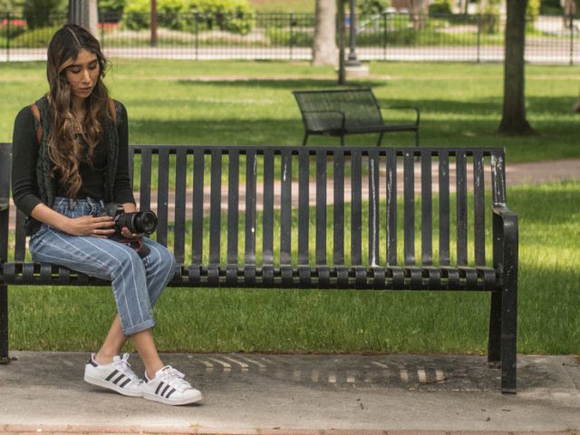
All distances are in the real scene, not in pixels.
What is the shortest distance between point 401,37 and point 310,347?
147 ft

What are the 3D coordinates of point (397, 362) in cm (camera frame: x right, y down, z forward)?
(48, 64, 631)

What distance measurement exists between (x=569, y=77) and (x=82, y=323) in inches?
1138

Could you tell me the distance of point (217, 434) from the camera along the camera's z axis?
16.9 ft

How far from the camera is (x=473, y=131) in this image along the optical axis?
19.9m

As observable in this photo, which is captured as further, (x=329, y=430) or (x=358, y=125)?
(x=358, y=125)

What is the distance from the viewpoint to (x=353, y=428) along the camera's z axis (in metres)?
5.24

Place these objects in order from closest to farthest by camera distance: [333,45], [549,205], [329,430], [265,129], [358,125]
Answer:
1. [329,430]
2. [549,205]
3. [358,125]
4. [265,129]
5. [333,45]

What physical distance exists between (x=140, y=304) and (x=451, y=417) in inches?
50.8

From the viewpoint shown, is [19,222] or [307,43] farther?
[307,43]

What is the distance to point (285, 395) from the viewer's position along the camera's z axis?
570 cm

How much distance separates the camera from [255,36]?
55.1m

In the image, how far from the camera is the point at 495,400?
5691 mm

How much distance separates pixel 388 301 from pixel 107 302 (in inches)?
61.8

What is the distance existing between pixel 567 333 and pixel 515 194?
5.82 metres

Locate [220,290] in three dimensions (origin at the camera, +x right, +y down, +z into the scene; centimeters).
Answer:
(-41, 43, 828)

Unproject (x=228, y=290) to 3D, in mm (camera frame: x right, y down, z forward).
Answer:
(-359, 428, 8305)

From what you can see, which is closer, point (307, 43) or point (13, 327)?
point (13, 327)

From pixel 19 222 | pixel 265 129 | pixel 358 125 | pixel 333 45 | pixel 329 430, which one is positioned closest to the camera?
pixel 329 430

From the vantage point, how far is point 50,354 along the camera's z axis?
6.37m

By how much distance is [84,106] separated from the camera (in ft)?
19.2

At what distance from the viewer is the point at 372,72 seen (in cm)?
3641

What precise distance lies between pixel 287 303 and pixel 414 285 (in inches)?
79.9
